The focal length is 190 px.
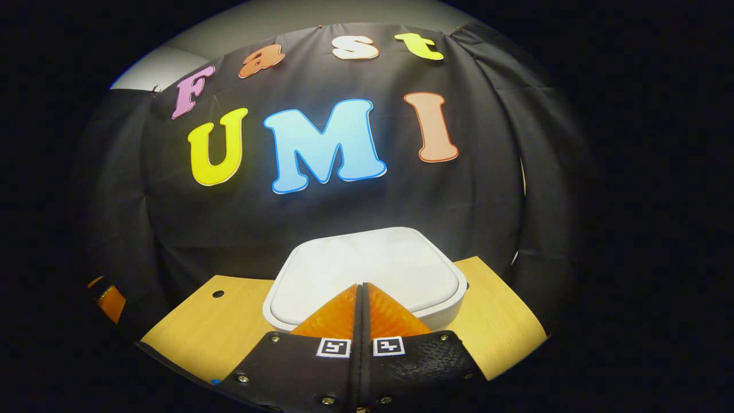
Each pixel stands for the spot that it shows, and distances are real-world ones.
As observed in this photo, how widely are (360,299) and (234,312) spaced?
0.538 metres

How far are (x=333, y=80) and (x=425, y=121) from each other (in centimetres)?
34.8

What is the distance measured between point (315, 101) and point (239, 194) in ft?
1.395

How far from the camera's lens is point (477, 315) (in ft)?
1.053

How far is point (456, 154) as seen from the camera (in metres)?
0.541

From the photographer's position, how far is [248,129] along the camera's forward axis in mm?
467

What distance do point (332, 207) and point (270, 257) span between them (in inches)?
12.08

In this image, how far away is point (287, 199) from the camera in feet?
1.739

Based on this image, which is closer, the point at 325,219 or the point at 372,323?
the point at 372,323

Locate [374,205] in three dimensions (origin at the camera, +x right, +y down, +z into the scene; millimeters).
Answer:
(36, -21, 555)

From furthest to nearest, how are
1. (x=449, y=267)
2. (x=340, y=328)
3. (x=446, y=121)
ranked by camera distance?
(x=446, y=121) → (x=449, y=267) → (x=340, y=328)

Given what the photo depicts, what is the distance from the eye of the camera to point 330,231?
0.562 meters

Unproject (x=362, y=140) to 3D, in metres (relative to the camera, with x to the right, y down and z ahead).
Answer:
(-0.001, -0.240, 0.510)

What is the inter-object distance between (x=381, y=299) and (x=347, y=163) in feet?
1.532

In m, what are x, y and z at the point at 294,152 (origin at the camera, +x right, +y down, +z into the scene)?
(-0.204, -0.201, 0.498)

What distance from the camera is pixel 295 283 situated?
0.192 meters

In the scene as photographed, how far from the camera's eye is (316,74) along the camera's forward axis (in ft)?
1.474

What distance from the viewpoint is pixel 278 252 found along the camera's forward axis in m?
0.569

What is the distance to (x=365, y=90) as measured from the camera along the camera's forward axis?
47.9cm

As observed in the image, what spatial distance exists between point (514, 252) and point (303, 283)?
3.010 ft

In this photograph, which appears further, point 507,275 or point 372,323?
point 507,275

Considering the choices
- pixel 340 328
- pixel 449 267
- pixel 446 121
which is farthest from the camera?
pixel 446 121

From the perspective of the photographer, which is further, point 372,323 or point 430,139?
point 430,139
